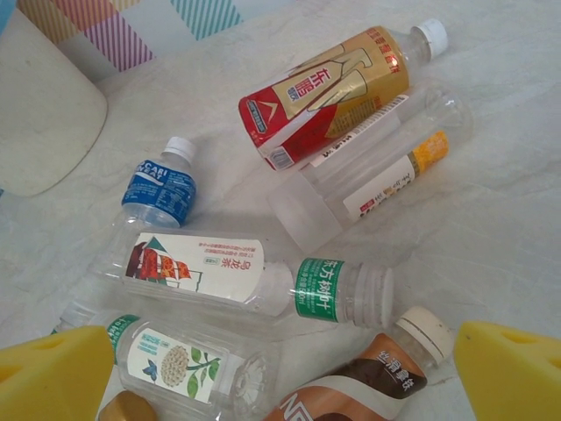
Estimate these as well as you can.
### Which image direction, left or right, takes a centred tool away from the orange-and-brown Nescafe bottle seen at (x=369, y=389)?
left

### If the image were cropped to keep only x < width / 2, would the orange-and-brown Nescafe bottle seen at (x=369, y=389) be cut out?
yes

